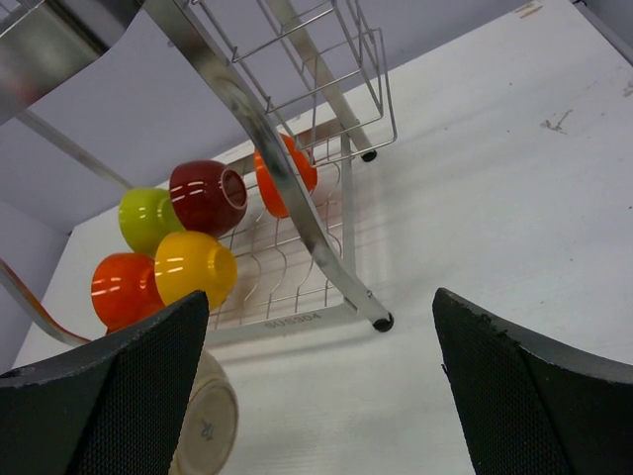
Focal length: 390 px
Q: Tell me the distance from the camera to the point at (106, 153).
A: 80.6 cm.
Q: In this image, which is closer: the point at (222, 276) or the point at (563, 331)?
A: The point at (563, 331).
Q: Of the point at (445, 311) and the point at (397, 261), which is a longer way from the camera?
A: The point at (397, 261).
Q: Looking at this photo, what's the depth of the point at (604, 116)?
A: 42.4 cm.
